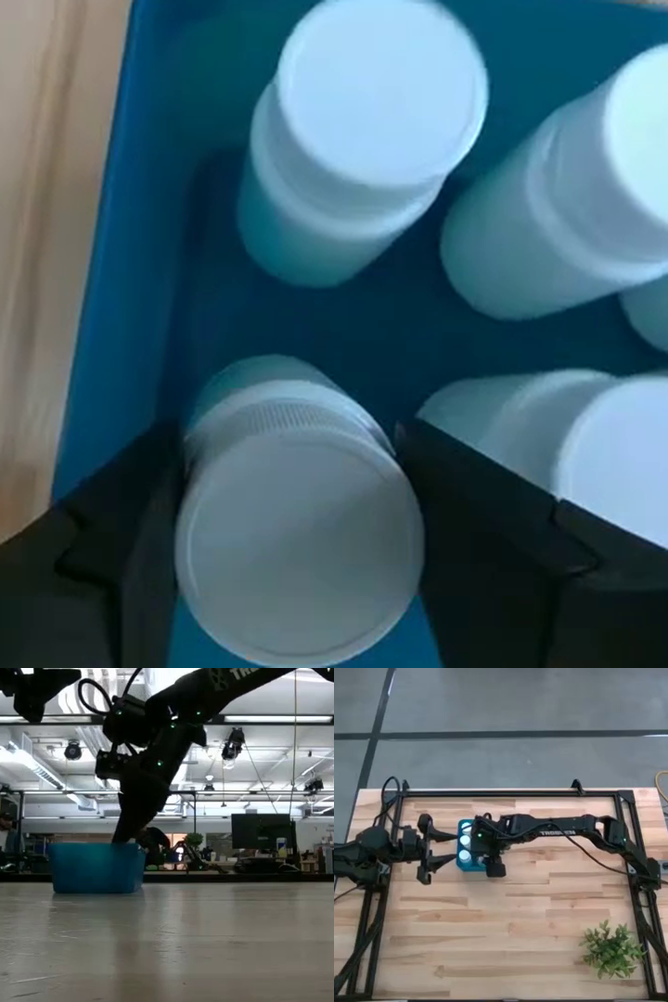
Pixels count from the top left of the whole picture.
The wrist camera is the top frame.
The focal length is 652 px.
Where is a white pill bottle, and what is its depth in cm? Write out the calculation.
Location: (294, 528)
Edge pixels: (178, 511), (418, 511)
Size in the image = 418 - 178 = 240 px
Real size ≈ 3.3 cm
Depth = focal length * real size / size in the image = 652 * 3.3 / 240 = 9.0 cm
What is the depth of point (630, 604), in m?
0.05
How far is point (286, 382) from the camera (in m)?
0.11
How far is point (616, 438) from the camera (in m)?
0.11
